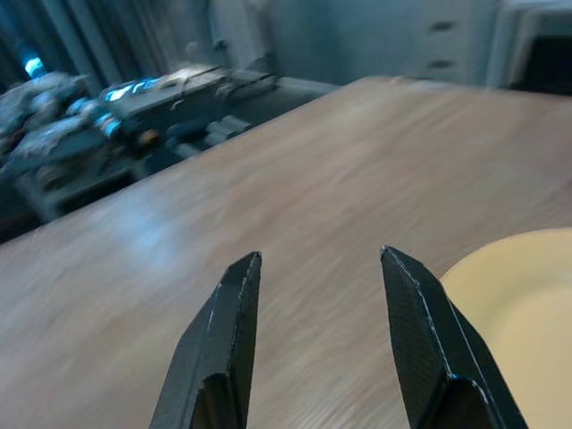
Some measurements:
**In this picture, how far from the camera is pixel [349, 311]? No need to be exact. Say it as you would aloud.**
two hundred thirty-nine millimetres

**Compute the depth of pixel [236, 357] in camera coordinates. No need to be exact. Say it as you would aloud.**
seventy-one millimetres

**depth of pixel [500, 205]
No need to be exact. Say it as you would aloud.**
two hundred ninety-eight millimetres

**Measure pixel [500, 205] to pixel [465, 336], straight line. No need to be exact. Say it as you would aloud.**
two hundred sixty-eight millimetres

